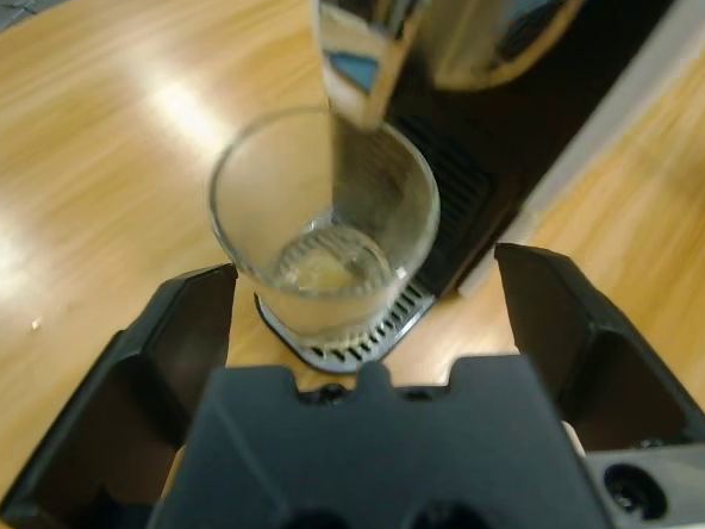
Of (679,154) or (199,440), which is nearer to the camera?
(199,440)

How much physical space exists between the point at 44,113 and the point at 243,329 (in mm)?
221

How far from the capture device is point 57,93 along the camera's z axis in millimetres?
270

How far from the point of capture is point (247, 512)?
4.0 cm

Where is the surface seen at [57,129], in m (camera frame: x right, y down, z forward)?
(-0.205, -0.094, 0.255)

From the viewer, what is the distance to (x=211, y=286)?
105 millimetres

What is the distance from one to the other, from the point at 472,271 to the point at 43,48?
370mm

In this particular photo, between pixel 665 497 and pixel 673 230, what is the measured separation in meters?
0.295

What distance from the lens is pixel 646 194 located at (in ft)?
0.874

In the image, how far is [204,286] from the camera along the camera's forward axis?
101 mm

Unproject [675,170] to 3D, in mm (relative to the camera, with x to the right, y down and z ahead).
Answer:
(262, -76, 280)

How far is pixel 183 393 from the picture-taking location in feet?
0.274

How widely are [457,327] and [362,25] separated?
17.2 centimetres

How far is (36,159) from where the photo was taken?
24.3 cm

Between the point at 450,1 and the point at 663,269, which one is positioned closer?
the point at 450,1

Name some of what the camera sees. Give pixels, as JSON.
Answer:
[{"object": "coffee", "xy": [320, 268]}, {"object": "small clear glass cup", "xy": [323, 228]}]

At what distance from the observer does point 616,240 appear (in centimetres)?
24.6

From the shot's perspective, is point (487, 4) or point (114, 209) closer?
point (487, 4)
